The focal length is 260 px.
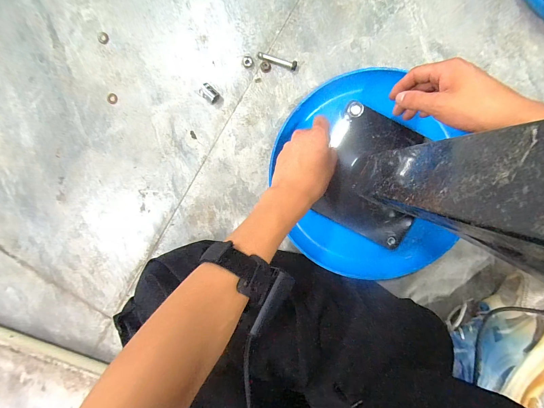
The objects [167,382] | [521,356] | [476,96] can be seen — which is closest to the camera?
[167,382]

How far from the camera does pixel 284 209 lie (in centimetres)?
26.9

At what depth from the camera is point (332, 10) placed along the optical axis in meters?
0.382

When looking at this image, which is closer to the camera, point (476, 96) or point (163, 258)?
point (476, 96)

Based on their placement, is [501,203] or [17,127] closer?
[501,203]

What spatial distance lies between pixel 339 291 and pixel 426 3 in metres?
0.423

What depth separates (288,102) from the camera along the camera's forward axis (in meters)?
0.401

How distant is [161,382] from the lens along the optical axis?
0.549ft

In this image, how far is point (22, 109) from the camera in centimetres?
43.0

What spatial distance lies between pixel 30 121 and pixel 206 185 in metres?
0.309

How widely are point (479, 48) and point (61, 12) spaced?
62.6 centimetres

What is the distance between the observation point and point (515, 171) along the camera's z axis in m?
0.127

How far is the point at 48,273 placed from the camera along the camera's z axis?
46.3cm

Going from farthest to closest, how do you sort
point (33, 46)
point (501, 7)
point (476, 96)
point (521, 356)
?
point (33, 46), point (501, 7), point (521, 356), point (476, 96)

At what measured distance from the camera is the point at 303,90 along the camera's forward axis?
0.397m

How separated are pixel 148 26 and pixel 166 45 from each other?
3.7 centimetres

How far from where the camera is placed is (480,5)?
36.7cm

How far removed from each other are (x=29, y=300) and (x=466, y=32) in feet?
2.707

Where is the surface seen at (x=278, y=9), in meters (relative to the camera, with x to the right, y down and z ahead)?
(0.010, -0.286, 0.388)

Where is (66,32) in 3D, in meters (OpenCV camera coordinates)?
(-0.322, -0.268, 0.413)

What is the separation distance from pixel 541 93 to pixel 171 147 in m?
0.549

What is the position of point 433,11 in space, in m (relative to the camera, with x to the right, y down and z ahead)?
(0.227, -0.271, 0.372)

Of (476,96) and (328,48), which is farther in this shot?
(328,48)
